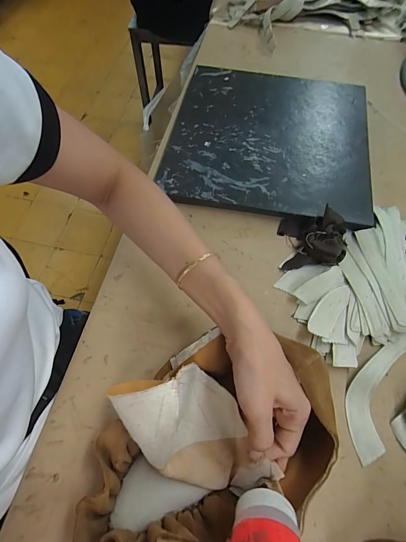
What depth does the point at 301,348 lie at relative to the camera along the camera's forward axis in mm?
290

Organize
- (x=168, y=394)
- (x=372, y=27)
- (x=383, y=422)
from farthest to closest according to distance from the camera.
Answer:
(x=372, y=27) → (x=383, y=422) → (x=168, y=394)

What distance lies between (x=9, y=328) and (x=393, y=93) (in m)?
0.705

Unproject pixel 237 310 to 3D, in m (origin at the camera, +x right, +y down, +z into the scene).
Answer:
(0.030, 0.034, 0.258)

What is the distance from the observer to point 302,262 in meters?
0.388

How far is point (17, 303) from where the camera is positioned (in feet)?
0.640

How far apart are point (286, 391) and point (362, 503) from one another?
158mm

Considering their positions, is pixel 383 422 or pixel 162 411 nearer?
pixel 162 411

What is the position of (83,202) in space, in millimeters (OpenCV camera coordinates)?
(-534, -305, 1338)

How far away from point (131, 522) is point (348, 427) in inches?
9.11

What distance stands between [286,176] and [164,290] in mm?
243

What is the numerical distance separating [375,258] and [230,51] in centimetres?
55.1

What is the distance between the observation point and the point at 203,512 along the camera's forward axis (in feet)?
0.868

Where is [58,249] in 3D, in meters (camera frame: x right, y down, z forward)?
(-0.610, -0.089, 1.257)

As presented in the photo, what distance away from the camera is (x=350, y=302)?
361 millimetres

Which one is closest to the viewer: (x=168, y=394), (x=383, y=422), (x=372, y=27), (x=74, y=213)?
(x=168, y=394)

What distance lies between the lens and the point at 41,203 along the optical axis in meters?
1.375

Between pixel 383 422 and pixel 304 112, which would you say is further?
pixel 304 112

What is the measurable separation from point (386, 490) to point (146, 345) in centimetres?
28.3

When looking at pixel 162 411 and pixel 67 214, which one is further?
pixel 67 214

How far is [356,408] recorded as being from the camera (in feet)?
1.057

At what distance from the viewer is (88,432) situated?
31.2cm

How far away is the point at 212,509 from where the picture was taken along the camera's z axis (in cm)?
26.4
